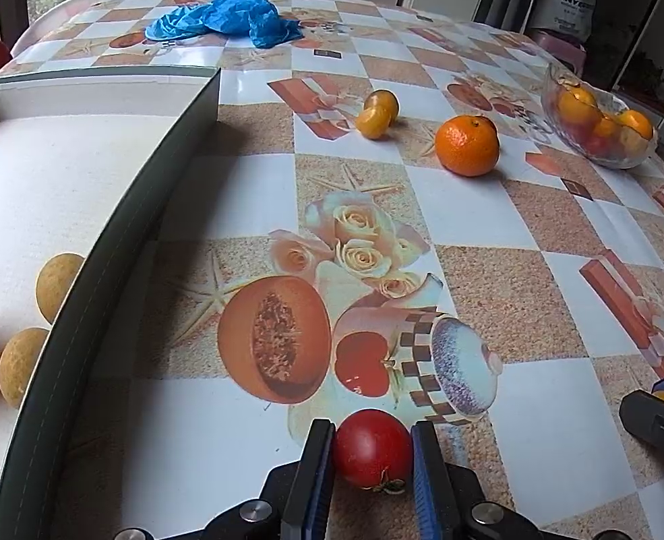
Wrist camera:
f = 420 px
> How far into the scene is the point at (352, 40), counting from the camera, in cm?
40.3 cm
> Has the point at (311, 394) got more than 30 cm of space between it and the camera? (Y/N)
N
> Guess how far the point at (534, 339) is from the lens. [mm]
165 mm
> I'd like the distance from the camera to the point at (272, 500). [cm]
8.3 cm
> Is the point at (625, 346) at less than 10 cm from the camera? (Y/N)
N
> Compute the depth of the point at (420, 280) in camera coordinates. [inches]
7.0 in
